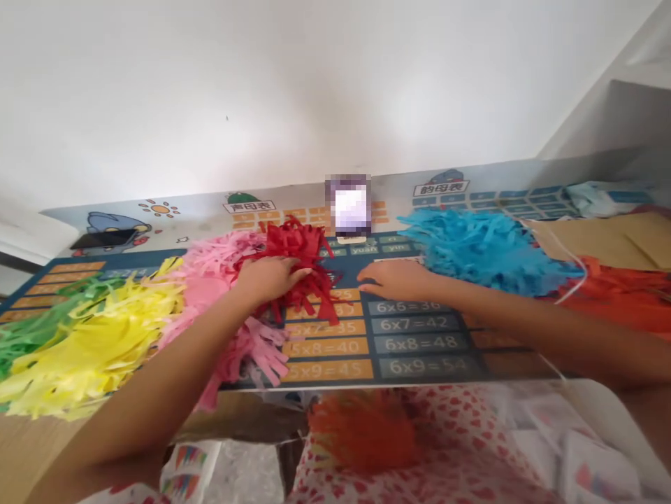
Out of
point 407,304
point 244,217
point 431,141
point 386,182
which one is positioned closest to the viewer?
point 407,304

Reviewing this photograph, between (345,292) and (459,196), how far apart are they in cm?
44.9

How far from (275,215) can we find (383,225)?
298mm

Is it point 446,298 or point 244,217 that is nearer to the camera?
point 446,298

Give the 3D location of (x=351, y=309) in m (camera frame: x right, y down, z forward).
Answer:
(0.028, 0.136, 0.395)

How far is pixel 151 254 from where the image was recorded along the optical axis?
55.5 centimetres

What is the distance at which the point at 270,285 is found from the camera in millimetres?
322

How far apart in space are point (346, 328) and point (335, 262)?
0.17 m

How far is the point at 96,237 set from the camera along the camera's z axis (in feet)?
2.06

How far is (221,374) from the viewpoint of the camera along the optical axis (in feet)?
1.08

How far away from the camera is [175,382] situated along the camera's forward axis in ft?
0.75

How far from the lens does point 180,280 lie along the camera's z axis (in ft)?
1.41

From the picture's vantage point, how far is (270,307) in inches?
16.37

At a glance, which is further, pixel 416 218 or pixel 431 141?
pixel 416 218

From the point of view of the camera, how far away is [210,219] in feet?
2.03

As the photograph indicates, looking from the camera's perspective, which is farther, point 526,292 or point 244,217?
point 244,217

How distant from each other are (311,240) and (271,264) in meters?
0.18

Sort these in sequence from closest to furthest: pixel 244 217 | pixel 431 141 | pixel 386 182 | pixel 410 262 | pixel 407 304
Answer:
pixel 410 262 → pixel 407 304 → pixel 431 141 → pixel 386 182 → pixel 244 217

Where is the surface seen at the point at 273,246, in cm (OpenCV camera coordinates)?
(-13.9, -1.6, 49.0)

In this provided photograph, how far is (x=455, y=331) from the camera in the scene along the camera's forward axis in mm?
358

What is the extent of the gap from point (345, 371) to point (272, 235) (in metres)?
0.37

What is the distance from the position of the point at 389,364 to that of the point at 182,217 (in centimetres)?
66.1

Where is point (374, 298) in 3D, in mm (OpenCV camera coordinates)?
(71, 113, 407)
